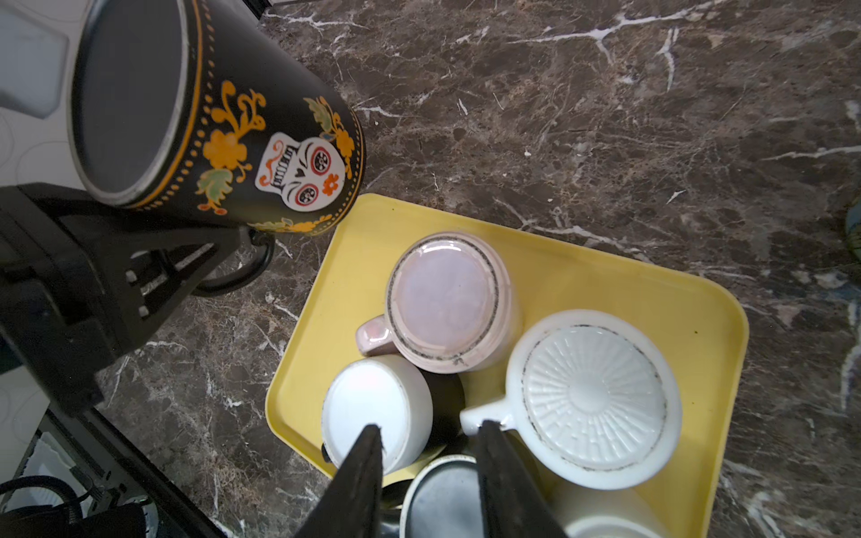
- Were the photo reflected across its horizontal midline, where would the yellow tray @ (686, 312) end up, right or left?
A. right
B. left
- A.
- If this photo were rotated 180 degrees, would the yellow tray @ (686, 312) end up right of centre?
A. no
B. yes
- A.
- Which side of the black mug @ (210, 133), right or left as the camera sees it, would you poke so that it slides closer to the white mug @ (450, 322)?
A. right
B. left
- B.
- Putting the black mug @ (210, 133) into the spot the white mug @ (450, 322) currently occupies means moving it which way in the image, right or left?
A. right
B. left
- A.
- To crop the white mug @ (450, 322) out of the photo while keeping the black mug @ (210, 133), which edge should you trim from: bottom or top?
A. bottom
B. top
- A.
